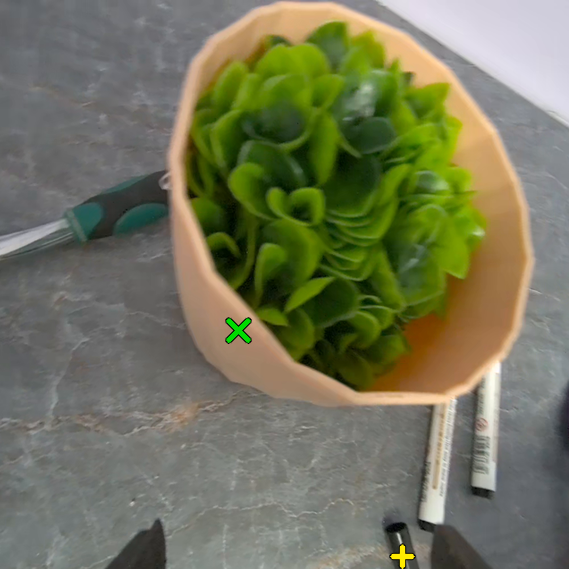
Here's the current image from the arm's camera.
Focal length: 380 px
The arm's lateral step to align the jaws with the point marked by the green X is 0.5 inches left.
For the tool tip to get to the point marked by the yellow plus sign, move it 2.8 inches right, 5.1 inches down and 3.5 inches forward.
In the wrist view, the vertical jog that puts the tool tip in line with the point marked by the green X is 1.5 inches up.
